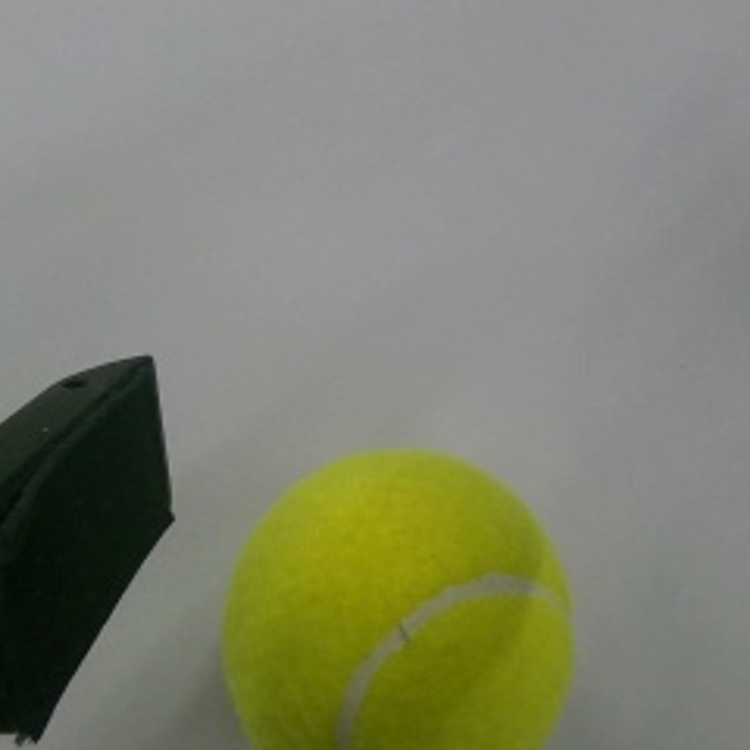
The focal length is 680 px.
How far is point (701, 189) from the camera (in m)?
0.254
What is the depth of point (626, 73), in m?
0.272
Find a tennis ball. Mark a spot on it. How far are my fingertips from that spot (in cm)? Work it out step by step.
Where the fingertips would meet: at (473, 387), depth ≈ 11.2 cm
Tennis ball: at (401, 642), depth ≈ 10.2 cm
Ahead = object depth - fingertip depth = 10.2 - 11.2 = -1.0 cm
Right of the fingertips ≈ -1.2 cm
Down from the fingertips ≈ 3.8 cm
Straight-line distance = √(ahead² + right² + down²) = √((-1.0)² + (-1.2)² + 3.8²) = 4.1 cm
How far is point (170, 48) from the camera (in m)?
0.224
